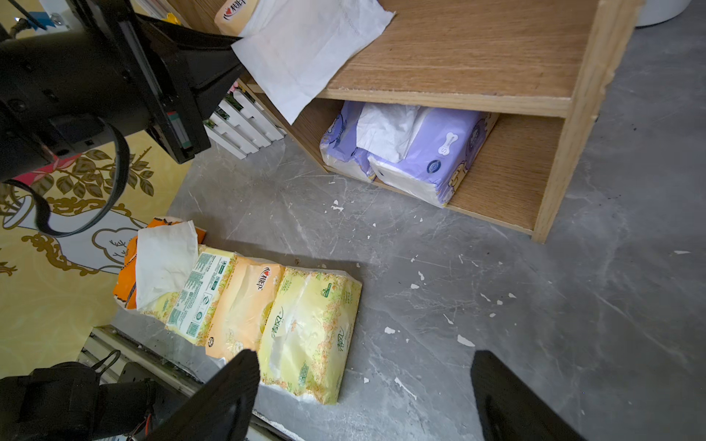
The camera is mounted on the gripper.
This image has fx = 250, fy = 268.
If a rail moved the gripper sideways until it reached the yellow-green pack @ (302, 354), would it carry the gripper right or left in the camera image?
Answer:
left
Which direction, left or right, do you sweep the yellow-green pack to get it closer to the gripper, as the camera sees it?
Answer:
right
